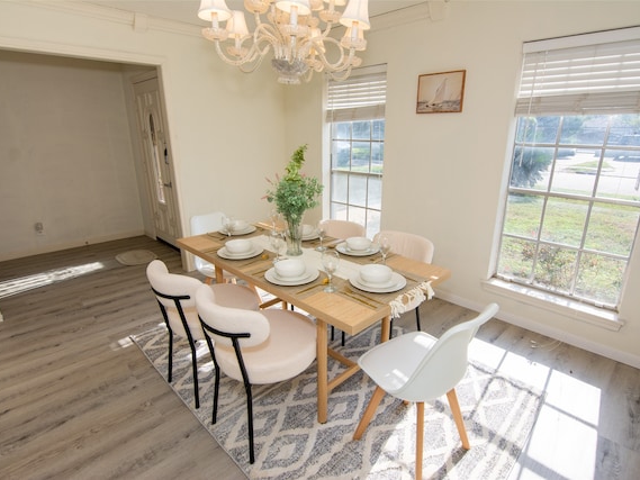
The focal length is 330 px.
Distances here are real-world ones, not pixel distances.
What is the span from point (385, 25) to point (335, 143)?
130cm

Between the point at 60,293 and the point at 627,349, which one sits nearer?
the point at 627,349

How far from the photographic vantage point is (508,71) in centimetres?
242

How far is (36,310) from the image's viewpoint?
3.15 m

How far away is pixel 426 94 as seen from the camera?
2.89 meters

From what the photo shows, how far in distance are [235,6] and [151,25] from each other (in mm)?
951

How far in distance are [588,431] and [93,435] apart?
2659mm

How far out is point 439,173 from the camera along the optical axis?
296 centimetres

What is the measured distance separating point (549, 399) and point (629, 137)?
68.8 inches

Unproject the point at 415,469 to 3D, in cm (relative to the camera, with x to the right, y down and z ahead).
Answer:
(44, 105, 151)

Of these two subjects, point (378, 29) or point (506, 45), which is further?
point (378, 29)

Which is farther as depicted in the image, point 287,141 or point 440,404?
point 287,141

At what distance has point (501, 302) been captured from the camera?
2.81m

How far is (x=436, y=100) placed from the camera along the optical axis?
112 inches

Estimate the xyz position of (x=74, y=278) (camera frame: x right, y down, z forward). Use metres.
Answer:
(-2.72, 0.43, 3.85)

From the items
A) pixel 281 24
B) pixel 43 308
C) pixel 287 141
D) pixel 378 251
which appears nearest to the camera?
pixel 281 24

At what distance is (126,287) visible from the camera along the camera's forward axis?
11.8 ft

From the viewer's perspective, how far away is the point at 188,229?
383 centimetres

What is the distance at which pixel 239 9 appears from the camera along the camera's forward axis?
2861 mm

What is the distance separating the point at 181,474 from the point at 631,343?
2.89 m

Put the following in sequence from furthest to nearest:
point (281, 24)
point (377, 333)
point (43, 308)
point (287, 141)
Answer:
1. point (287, 141)
2. point (43, 308)
3. point (377, 333)
4. point (281, 24)

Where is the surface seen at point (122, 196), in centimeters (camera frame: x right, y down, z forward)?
(-297, -66, 518)

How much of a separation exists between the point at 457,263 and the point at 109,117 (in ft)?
16.5
